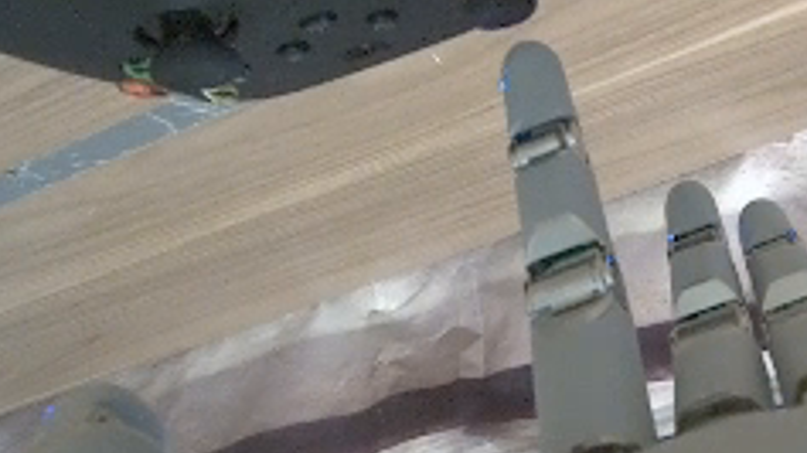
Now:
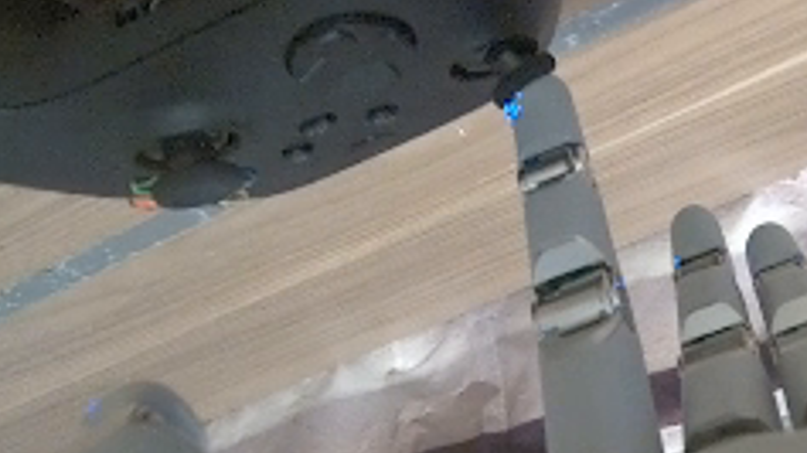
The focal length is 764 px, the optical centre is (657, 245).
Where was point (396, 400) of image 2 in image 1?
[376, 340]
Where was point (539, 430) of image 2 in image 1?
[521, 382]
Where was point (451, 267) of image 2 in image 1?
[432, 206]
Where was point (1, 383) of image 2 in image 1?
out of view
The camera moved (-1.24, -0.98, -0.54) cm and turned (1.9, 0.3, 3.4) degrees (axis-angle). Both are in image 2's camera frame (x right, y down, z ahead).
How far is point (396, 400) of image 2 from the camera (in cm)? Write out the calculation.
In image 1: (376, 340)
Lens distortion: small, but non-square pixels can throw off triangulation
Depth: about 54.5 cm
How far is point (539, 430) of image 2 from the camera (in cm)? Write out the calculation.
In image 1: (521, 382)
Lens distortion: small, but non-square pixels can throw off triangulation
Depth: about 51.3 cm
